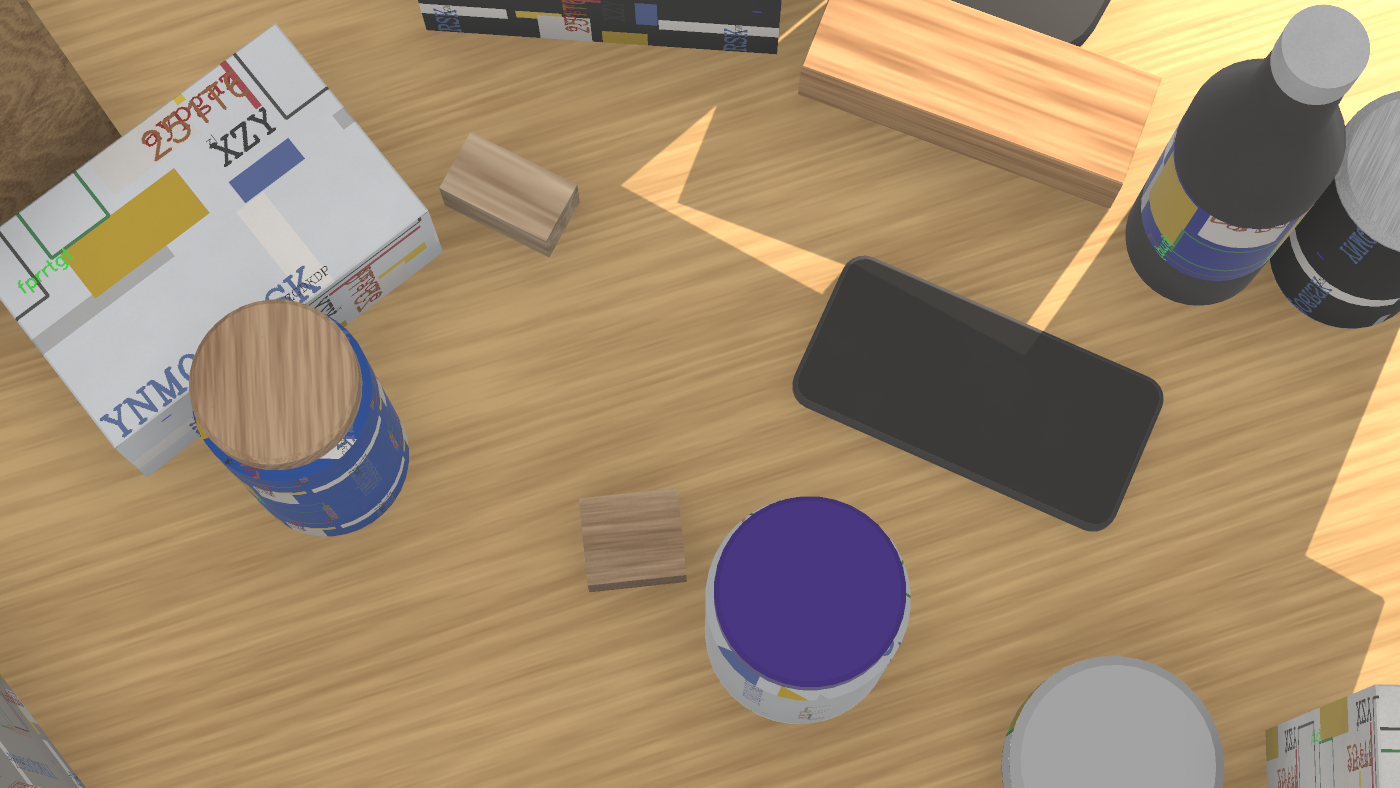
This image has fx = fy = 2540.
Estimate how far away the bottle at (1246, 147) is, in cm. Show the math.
Actual span ≈ 5.8 cm
Endpoints: (1188, 109), (1319, 196)
Apparent span = √((1319 − 1188)² + (196 − 109)²) = 157 px
Distance = focal length × actual span ÷ apparent span = 2540 × 5.8 ÷ 157 = 93.8 cm
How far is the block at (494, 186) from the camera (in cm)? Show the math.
Actual span ≈ 5.4 cm
Endpoints: (452, 165), (567, 223)
Apparent span = √((567 − 452)² + (223 − 165)²) = 129 px
Distance = focal length × actual span ÷ apparent span = 2540 × 5.4 ÷ 129 = 106.3 cm
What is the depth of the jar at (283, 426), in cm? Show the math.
Actual span ≈ 6.4 cm
Endpoints: (221, 461), (375, 376)
Apparent span = √((375 − 221)² + (461 − 376)²) = 176 px
Distance = focal length × actual span ÷ apparent span = 2540 × 6.4 ÷ 176 = 92.4 cm
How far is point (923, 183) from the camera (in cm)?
108.9
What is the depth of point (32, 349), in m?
1.073
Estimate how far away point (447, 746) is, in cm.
103.6
